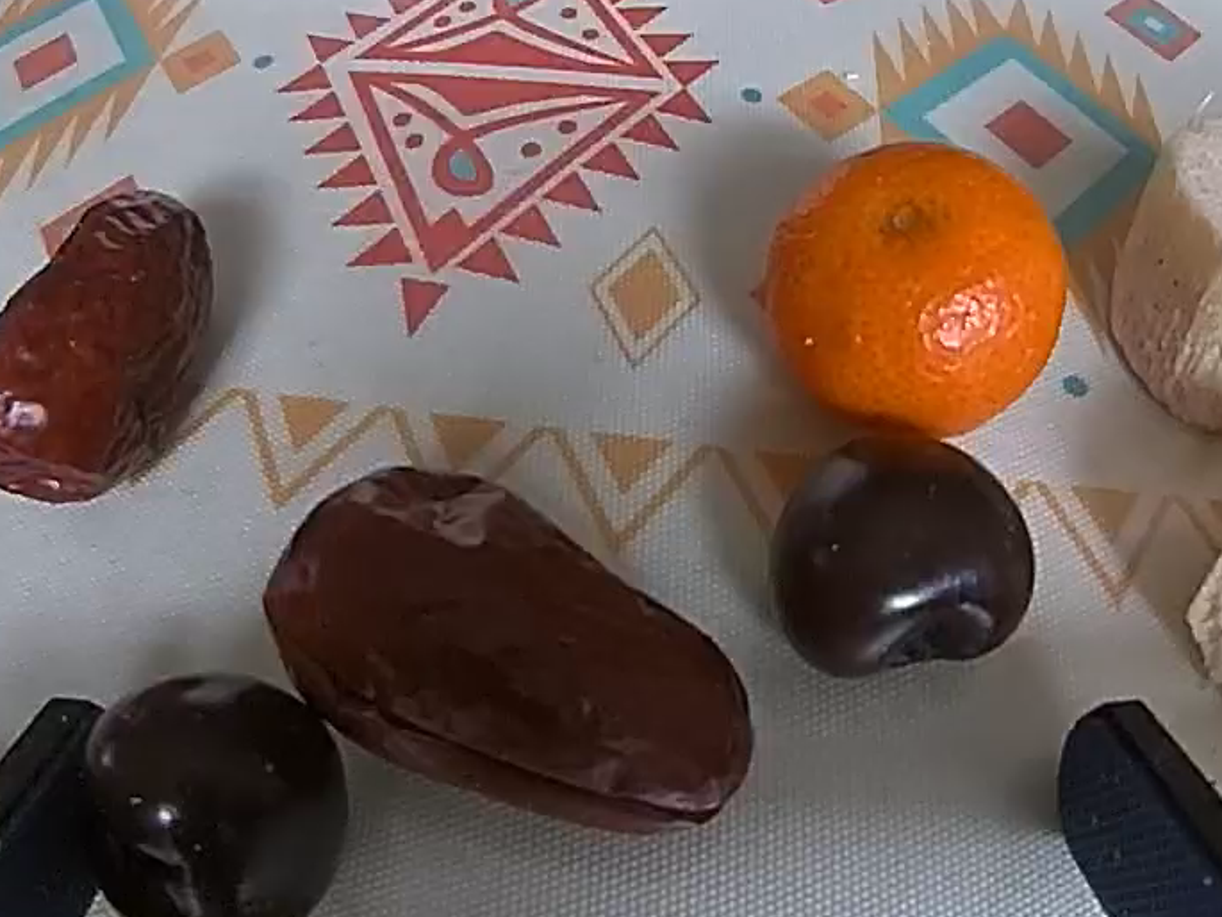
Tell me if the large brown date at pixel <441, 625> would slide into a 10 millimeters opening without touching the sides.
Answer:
no
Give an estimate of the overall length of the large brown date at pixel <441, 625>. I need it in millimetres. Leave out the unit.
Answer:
45
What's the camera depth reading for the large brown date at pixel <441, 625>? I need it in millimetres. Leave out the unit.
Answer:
92
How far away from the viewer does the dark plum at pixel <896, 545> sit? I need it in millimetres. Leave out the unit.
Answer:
104
